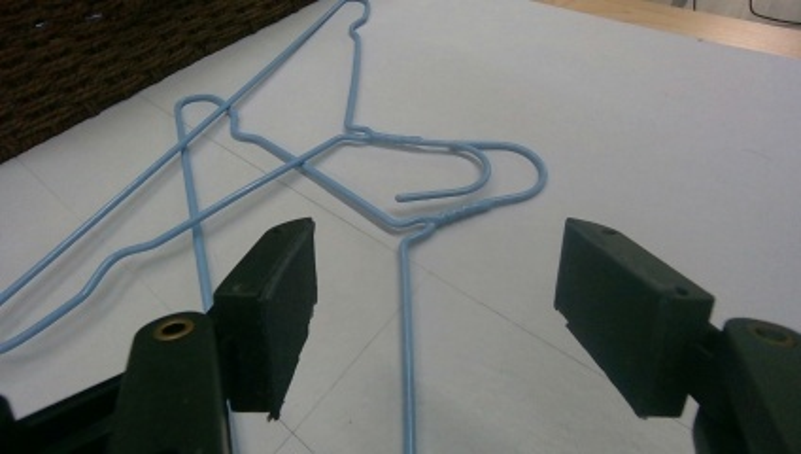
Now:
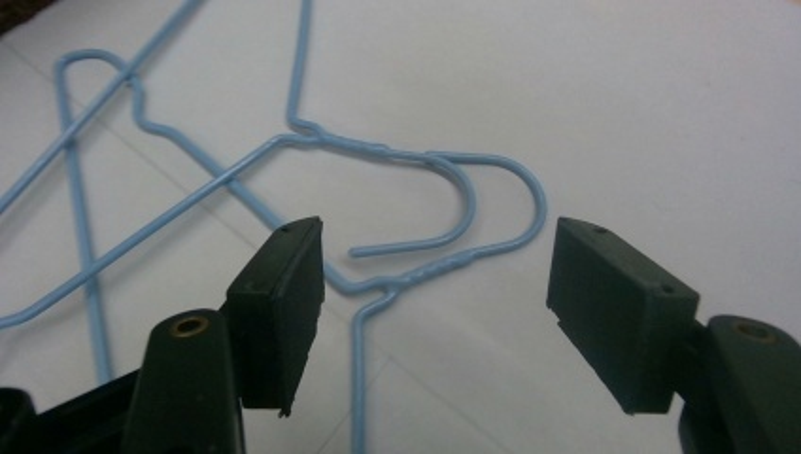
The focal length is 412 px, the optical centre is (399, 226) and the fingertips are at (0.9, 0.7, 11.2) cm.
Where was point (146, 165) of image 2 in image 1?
[238, 160]
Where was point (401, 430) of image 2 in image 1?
[442, 321]
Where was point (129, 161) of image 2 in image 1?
[226, 158]
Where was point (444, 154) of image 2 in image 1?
[467, 142]
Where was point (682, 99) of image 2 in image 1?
[649, 104]
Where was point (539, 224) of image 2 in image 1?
[542, 183]
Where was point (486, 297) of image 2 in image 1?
[504, 231]
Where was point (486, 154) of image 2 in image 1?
[498, 142]
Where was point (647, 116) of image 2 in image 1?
[622, 115]
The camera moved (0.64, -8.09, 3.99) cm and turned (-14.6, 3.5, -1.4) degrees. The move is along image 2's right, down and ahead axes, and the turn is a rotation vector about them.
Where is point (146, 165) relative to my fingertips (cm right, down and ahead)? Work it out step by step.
Same point in image 1: (238, 160)
Lens distortion: small
With the camera's turn undone = (238, 160) rotated by (14.6, -3.5, 1.4) degrees = (197, 37)
Disparity in y = 37 − 165 = -128 px
Pixels from centre = 37 − 226 = -189 px
Depth = (focal length × move down − pixels from centre × move ahead) ÷ disparity = (412 × (-8.09) − (-189) × 3.99) ÷ (-128) = (-3333.08 − (-754.11)) ÷ (-128) = -2578.97 ÷ (-128) = 20.1 cm
Right of the camera = (x − centre x) × depth ÷ focal length = (146 − 399) × 20.1 ÷ 412 = -12.3 cm
Down from the camera = (y − centre y) × depth ÷ focal length = (165 − 226) × 20.1 ÷ 412 = -3.0 cm
Offset = (right, down, depth) − fingertips = (-12.3, -3.0, 20.1) − (0.9, 0.7, 11.2) = (-13.2, -3.7, 8.9) cm
Would closing now pinch that exact spot? no
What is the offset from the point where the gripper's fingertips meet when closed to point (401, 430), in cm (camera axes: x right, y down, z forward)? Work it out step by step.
Same point in image 1: (442, 321)
Lens distortion: small
With the camera's turn undone = (442, 321) rotated by (14.6, -3.5, 1.4) degrees = (415, 215)
Disparity in y = 215 − 430 = -215 px
Pixels from centre = 215 − 226 = -11 px
Depth = (focal length × move down − pixels from centre × move ahead) ÷ disparity = (412 × (-8.09) − (-11) × 3.99) ÷ (-215) = (-3333.08 − (-43.89)) ÷ (-215) = -3289.19 ÷ (-215) = 15.3 cm
Right of the camera = (x − centre x) × depth ÷ focal length = (401 − 399) × 15.3 ÷ 412 = 0.1 cm
Down from the camera = (y − centre y) × depth ÷ focal length = (430 − 226) × 15.3 ÷ 412 = 7.6 cm
Offset = (right, down, depth) − fingertips = (0.1, 7.6, 15.3) − (0.9, 0.7, 11.2) = (-0.8, 6.9, 4.1) cm
Would closing now pinch that exact spot? no
